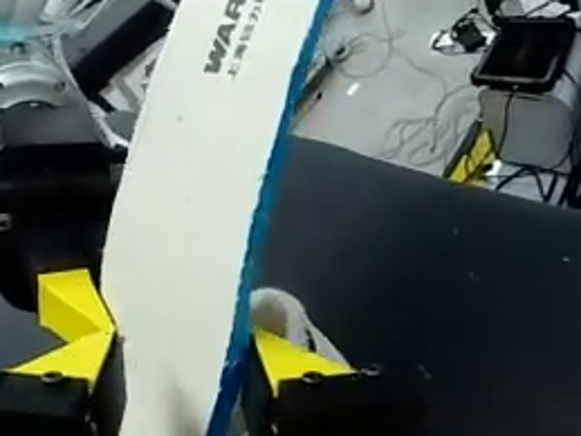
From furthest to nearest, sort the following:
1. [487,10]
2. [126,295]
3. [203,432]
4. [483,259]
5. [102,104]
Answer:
1. [487,10]
2. [102,104]
3. [483,259]
4. [126,295]
5. [203,432]

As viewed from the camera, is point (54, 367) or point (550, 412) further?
point (550, 412)

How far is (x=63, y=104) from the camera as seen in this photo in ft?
0.905

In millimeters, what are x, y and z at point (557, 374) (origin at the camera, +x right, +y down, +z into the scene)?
(108, 63, 159)

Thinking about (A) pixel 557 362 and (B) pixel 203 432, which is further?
(A) pixel 557 362

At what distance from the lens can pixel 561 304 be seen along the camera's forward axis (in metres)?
0.176

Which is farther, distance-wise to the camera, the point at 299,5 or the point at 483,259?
the point at 483,259

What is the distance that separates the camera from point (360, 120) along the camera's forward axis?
170.2 cm

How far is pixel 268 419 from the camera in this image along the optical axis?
0.086 metres

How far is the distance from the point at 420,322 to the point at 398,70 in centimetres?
172.9

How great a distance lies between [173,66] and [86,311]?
88 mm

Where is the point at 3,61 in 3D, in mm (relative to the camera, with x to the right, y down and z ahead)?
(-196, -107, 271)

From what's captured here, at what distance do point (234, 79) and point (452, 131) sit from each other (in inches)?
56.40

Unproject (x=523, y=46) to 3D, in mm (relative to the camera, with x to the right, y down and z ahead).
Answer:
(533, -349, 909)

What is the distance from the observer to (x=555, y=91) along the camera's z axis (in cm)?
81.4

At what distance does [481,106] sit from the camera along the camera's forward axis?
0.967 meters

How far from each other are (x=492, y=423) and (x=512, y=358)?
28 millimetres

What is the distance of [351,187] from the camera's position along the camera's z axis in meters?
0.290

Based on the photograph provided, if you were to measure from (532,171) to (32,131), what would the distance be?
41.74 inches

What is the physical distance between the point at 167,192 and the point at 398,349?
0.130 meters

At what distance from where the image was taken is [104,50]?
1149mm

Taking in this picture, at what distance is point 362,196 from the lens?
0.280 meters

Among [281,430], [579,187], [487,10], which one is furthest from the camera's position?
[487,10]
